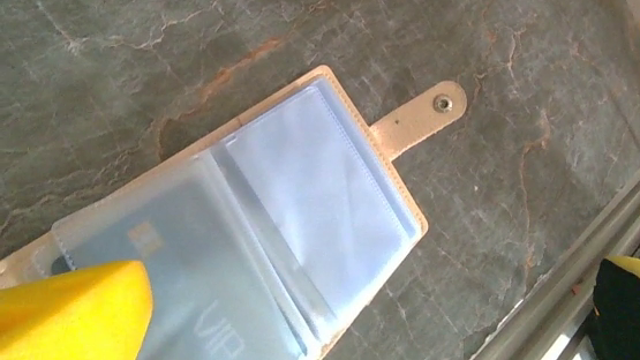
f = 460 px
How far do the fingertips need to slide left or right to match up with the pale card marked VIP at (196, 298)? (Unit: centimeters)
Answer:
Left 6.1 cm.
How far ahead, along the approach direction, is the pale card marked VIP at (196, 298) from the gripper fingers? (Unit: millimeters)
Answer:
Around 46 mm.
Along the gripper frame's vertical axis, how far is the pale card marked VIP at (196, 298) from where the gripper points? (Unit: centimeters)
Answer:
Down 5.7 cm.
